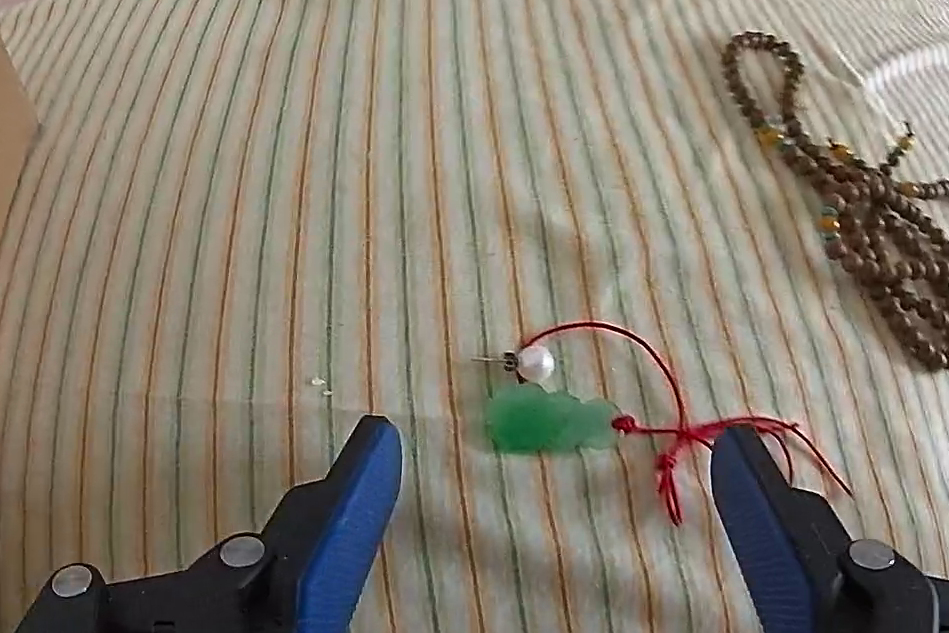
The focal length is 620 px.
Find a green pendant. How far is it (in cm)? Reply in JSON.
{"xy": [528, 421], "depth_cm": 14.0}
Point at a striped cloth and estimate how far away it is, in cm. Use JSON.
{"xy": [317, 173], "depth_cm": 16.5}
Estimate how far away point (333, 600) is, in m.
0.07
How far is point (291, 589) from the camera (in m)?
0.07
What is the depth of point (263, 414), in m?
0.13
